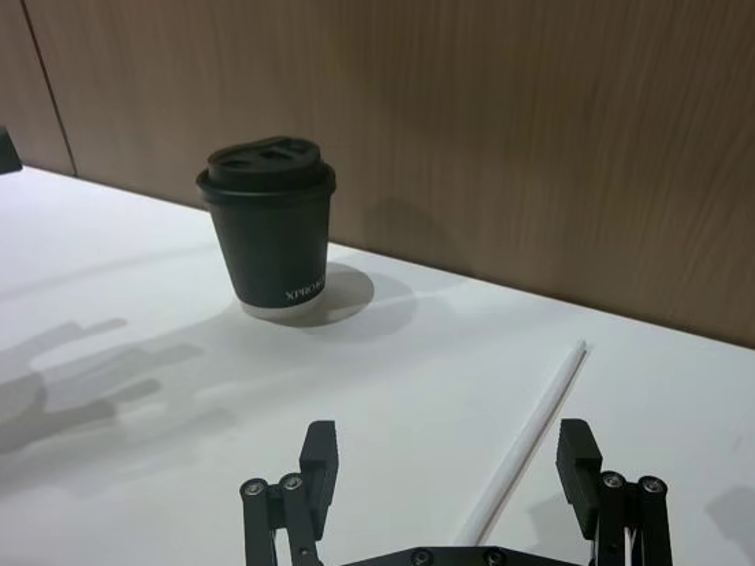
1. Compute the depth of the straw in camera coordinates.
30.2 cm
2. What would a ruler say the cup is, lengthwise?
11.3 cm
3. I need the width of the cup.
7.6 cm
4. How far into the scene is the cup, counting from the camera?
33.2 cm
